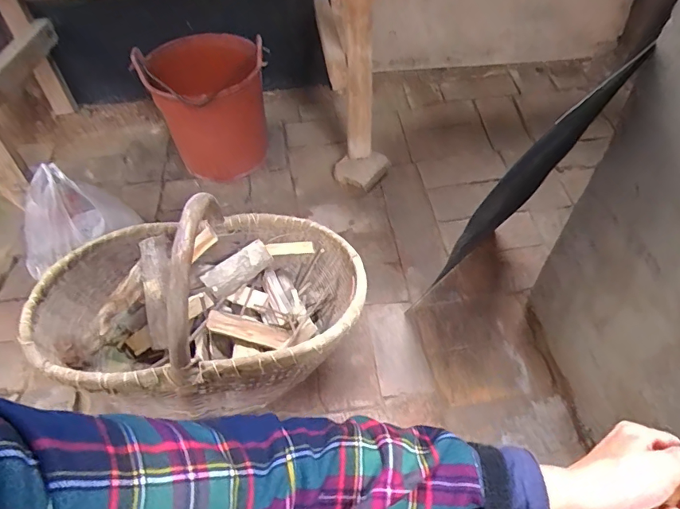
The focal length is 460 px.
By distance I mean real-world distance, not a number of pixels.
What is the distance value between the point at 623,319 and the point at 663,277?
11.0 cm

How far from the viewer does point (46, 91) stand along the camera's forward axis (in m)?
1.427

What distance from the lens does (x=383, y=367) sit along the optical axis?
897 millimetres

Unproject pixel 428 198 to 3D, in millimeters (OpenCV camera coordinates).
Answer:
(240, -151, 1233)

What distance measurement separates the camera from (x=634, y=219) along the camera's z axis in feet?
2.177

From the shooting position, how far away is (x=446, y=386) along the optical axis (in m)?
0.893

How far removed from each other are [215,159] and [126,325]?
61.2cm

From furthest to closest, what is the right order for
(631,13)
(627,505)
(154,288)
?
(631,13) > (154,288) > (627,505)

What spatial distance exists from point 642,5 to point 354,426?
1.688 meters

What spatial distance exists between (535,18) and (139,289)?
1.447 meters

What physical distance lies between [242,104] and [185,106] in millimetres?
137

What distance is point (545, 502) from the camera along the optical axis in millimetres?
313

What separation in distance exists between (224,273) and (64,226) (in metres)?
0.393

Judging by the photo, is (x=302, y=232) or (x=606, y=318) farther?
(x=302, y=232)

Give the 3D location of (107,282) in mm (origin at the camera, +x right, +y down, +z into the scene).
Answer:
(-455, 55, 895)

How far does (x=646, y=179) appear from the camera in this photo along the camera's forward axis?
63.0 cm

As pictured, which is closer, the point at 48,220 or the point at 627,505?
the point at 627,505

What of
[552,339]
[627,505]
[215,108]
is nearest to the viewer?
[627,505]

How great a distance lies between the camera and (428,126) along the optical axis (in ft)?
4.550

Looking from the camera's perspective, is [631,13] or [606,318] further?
[631,13]

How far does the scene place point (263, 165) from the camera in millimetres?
1312

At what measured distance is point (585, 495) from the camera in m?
0.323

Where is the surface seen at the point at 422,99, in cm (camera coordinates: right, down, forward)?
(26.0, -49.2, 144.4)
